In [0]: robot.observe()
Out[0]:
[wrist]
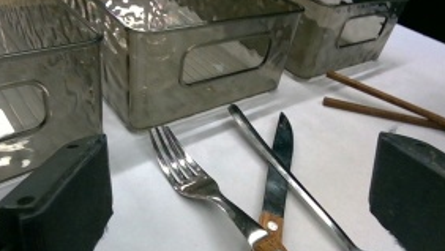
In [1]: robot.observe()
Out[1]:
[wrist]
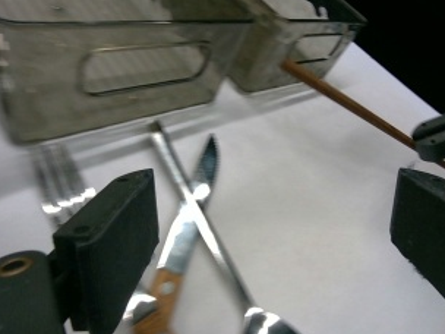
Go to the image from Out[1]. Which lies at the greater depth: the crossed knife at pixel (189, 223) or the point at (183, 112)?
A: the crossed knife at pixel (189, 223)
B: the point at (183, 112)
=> B
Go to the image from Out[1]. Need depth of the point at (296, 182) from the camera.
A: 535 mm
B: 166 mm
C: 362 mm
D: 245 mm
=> D
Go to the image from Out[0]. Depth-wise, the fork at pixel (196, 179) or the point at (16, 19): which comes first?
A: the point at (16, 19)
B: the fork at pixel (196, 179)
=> B
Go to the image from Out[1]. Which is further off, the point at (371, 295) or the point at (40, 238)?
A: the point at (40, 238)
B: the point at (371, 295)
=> B
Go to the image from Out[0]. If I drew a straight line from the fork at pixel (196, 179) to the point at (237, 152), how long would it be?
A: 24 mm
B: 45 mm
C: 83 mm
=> B
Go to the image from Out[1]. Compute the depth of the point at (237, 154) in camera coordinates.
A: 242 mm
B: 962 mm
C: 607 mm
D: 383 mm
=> A
